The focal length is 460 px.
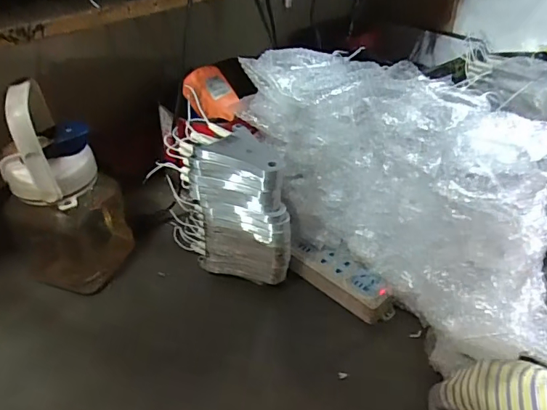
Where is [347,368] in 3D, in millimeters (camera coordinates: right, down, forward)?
(79, 174, 497)

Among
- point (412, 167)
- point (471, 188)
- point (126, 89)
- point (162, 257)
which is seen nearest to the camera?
point (471, 188)

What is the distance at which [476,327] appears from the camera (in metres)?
0.416

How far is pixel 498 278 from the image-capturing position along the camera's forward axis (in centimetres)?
39.5

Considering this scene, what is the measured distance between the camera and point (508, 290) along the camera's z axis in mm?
398

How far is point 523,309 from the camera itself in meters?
0.392

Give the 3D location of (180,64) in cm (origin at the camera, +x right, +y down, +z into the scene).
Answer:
(-15.7, -23.6, 77.2)

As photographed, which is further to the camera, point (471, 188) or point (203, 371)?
point (203, 371)

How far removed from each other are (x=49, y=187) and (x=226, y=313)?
240 millimetres

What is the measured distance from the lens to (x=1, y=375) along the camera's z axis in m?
0.485

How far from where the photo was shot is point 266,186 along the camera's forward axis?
486mm

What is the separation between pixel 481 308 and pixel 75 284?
0.459 m

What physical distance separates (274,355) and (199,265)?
6.42 inches

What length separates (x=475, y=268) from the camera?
16.14 inches

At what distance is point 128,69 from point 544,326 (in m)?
0.719

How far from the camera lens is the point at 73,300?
0.560 meters

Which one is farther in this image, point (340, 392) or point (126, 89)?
point (126, 89)

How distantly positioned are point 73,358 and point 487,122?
1.613 ft

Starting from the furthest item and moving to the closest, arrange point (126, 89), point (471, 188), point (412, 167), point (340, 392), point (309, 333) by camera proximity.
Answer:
point (126, 89), point (309, 333), point (340, 392), point (412, 167), point (471, 188)

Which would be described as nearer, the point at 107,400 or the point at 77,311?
the point at 107,400

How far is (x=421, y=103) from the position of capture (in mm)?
459

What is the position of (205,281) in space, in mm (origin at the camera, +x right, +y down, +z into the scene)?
(-86, 97, 586)
